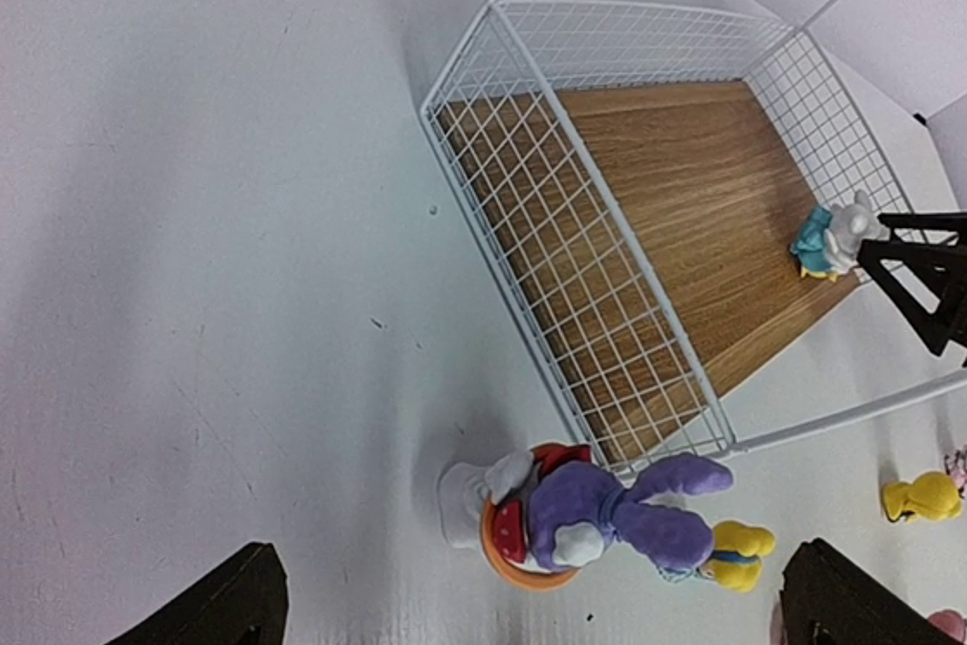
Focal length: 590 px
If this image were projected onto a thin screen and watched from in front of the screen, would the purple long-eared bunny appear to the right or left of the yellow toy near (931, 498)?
left

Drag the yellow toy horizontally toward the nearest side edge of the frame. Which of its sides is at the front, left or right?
right

